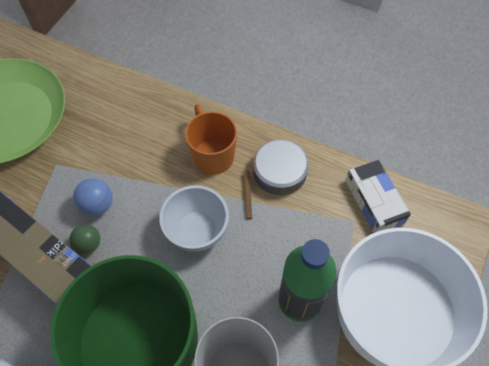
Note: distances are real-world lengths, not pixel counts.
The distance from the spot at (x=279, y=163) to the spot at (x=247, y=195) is 7 cm.
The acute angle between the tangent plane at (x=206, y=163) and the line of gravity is 5 degrees.
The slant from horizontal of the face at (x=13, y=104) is 0 degrees.
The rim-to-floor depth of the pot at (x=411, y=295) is 7 cm.
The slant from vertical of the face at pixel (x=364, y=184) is 90 degrees.
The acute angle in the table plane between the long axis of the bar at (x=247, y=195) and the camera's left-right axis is 87 degrees.
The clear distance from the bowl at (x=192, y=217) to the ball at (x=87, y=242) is 9 cm.
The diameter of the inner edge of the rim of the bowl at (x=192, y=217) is 9 cm.
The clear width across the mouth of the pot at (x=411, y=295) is 18 cm.
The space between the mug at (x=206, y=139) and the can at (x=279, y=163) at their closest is 3 cm.
